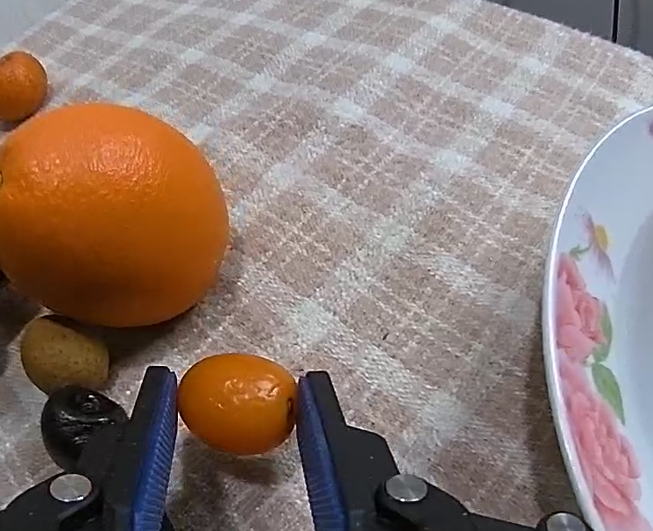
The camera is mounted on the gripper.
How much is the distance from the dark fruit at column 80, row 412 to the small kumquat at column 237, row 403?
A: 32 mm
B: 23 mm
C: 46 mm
C
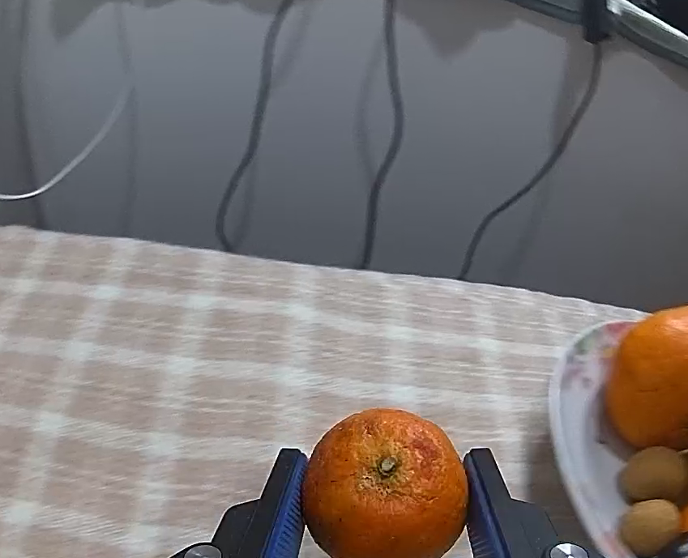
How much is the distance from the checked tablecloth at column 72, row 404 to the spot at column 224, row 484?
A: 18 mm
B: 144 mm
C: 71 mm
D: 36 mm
C
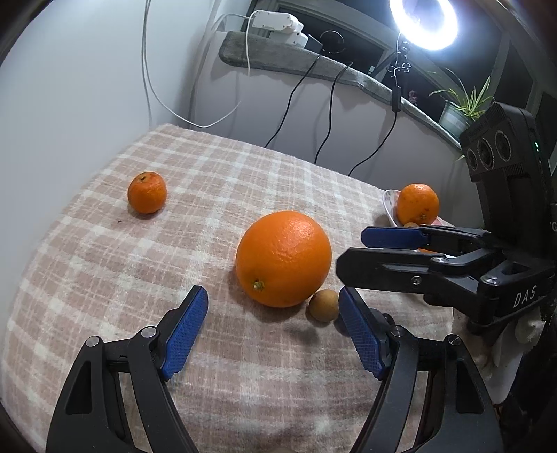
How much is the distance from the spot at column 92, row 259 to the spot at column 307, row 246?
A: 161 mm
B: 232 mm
A
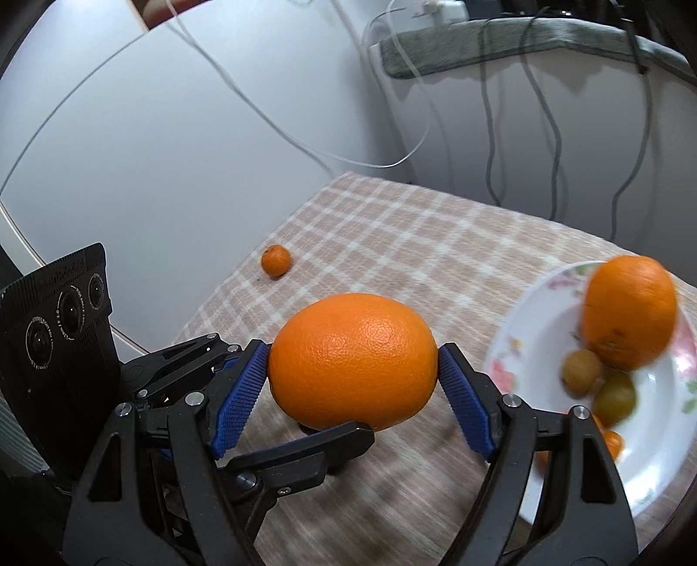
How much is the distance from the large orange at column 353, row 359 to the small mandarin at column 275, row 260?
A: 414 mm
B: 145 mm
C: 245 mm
C
